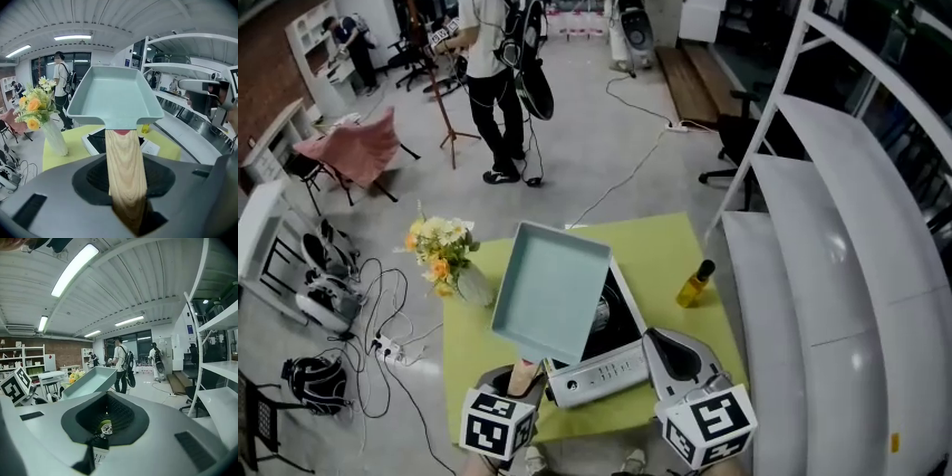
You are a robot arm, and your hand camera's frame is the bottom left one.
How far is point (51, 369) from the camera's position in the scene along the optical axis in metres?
2.534

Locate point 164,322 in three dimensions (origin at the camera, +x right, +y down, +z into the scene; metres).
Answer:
(2.473, -1.823, 3.429)

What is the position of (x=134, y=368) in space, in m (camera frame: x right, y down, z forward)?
(0.966, 0.646, 4.272)

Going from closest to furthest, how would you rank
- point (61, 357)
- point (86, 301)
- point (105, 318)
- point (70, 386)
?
point (70, 386), point (86, 301), point (105, 318), point (61, 357)

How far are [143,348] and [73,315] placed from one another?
4.044 meters

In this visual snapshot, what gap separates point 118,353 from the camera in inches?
65.87

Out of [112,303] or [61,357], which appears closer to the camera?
[112,303]

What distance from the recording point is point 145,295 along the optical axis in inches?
67.97

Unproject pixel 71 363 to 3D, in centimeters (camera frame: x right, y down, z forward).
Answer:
(-314.7, 48.6, 406.7)

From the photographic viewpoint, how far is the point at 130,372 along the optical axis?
68.82 inches

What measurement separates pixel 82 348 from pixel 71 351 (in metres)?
0.849

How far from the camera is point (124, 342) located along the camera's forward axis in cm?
484.8

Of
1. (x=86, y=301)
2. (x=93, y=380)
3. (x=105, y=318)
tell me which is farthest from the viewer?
(x=105, y=318)

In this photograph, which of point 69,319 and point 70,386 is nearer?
point 70,386

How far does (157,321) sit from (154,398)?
12.186 ft

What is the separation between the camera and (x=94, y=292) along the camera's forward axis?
1.411m

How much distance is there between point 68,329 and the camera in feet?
10.744

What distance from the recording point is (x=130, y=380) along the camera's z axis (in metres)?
1.673

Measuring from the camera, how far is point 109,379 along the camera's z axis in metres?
0.220

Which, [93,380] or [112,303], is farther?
[112,303]

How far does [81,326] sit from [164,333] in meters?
4.406

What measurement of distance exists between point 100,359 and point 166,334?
14.932 ft

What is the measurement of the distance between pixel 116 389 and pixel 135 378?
1893 mm
